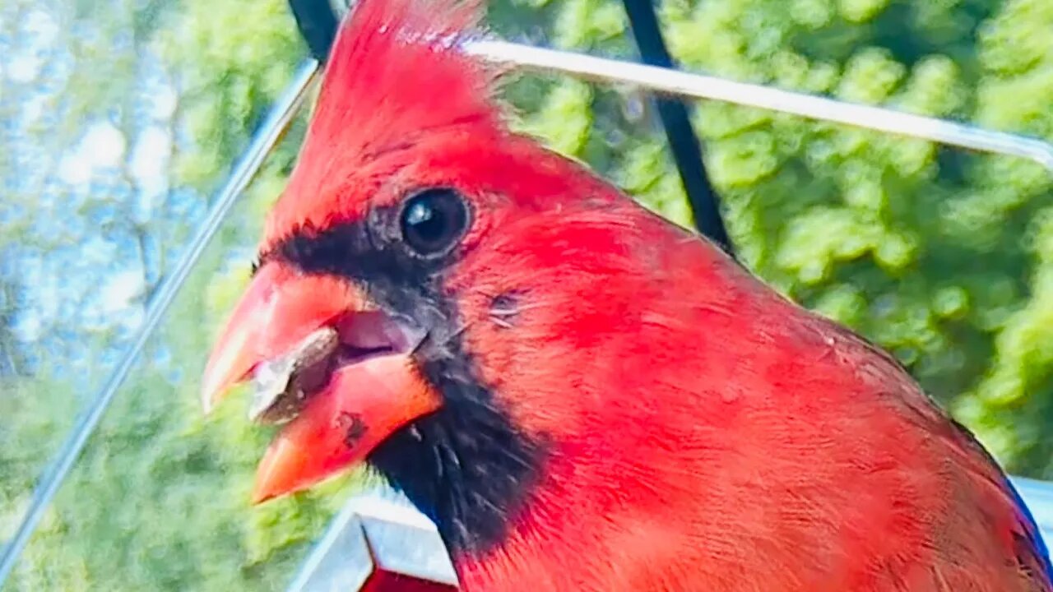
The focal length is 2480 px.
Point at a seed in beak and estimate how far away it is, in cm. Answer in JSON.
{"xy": [292, 377], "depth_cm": 20.1}
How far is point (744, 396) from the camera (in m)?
0.20
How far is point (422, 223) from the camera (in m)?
0.20
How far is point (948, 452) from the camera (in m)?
0.21
